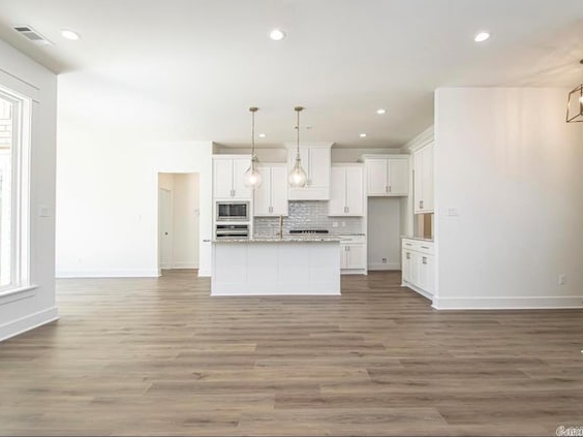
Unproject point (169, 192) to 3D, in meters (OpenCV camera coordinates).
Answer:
(-2.98, -0.63, 8.05)

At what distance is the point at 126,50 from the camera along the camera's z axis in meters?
3.39

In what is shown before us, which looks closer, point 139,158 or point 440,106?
point 440,106

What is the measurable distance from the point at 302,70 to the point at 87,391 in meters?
3.63

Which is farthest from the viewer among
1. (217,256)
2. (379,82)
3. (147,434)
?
(217,256)

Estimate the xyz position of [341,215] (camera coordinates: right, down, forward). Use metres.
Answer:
(1.13, -0.07, 7.43)

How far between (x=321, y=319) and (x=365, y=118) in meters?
3.53

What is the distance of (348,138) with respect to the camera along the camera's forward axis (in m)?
7.09

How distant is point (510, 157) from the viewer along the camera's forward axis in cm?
431

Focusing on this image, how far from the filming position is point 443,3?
267 centimetres

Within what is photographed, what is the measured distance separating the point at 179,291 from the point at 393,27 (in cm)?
475

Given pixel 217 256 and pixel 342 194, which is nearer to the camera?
pixel 217 256

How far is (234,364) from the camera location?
102 inches

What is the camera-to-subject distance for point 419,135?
6769mm

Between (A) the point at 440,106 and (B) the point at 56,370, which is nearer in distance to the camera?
(B) the point at 56,370

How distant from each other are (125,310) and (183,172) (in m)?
3.70

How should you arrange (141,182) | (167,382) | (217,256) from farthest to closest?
(141,182) > (217,256) > (167,382)

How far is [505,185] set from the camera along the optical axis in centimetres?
431

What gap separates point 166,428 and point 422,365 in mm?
1863

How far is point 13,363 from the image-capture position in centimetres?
262

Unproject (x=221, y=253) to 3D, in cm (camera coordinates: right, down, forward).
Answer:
(-110, 56, 523)

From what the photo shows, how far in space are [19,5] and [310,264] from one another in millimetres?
4363

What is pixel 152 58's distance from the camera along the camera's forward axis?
11.7ft
